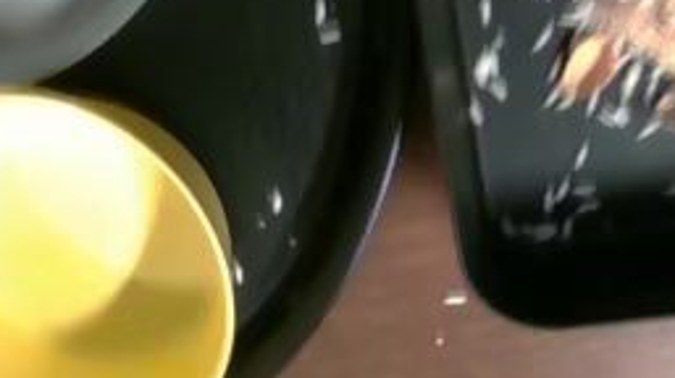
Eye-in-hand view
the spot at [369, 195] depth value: 25.2cm
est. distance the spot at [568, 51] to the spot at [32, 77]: 15.8cm
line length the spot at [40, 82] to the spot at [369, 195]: 11.2cm
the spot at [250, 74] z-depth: 26.1cm
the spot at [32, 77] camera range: 25.2cm
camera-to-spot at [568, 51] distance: 25.2cm
